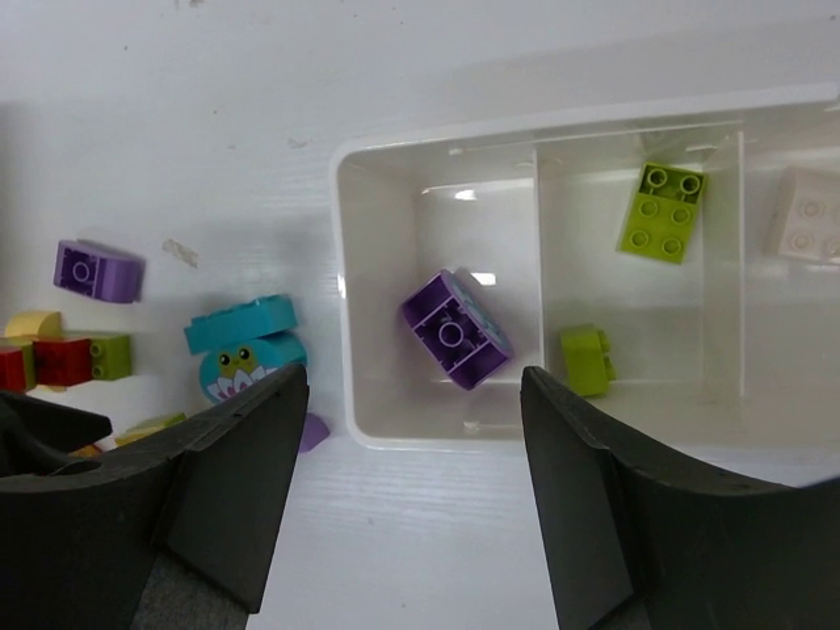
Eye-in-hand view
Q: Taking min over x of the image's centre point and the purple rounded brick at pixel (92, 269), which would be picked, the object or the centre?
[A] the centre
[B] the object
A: B
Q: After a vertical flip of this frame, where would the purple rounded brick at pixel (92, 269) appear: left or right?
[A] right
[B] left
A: B
